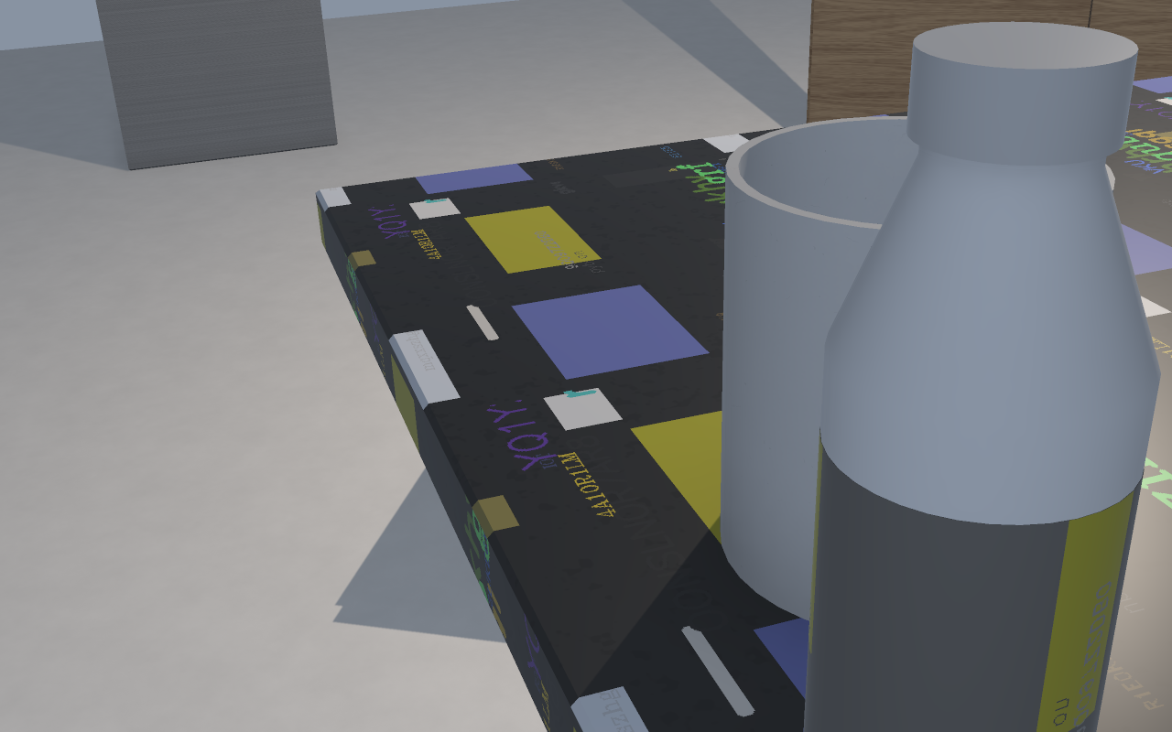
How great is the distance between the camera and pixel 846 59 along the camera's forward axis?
1392mm

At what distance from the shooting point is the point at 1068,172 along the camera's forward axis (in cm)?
17.7

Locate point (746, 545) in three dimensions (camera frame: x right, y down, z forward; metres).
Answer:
(0.041, 0.046, 0.329)

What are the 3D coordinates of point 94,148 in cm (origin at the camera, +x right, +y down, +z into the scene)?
(-118.9, -52.6, 313.1)

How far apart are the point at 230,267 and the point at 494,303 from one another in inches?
78.54

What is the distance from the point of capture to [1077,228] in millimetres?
178

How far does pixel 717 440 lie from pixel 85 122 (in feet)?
10.86

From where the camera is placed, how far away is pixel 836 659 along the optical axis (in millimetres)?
216

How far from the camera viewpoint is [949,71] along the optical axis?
6.86 inches

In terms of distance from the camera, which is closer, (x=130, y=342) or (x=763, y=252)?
(x=763, y=252)

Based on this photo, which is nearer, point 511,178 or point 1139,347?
point 1139,347

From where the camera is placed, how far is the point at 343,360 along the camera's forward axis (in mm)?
2017

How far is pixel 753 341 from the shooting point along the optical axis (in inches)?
11.93

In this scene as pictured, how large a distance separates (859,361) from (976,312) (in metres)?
0.02

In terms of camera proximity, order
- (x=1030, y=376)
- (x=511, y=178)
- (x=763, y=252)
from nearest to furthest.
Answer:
(x=1030, y=376)
(x=763, y=252)
(x=511, y=178)

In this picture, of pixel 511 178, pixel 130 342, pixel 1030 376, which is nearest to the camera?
pixel 1030 376

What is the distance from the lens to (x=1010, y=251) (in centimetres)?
17.8

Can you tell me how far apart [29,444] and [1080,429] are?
183.8cm

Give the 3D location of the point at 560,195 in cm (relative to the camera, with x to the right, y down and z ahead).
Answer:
(-1.2, -8.2, 61.7)

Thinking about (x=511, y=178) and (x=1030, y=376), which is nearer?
(x=1030, y=376)

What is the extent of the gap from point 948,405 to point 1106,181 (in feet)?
0.13

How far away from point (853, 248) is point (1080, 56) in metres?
0.10

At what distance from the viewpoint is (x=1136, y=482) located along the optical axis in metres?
0.20
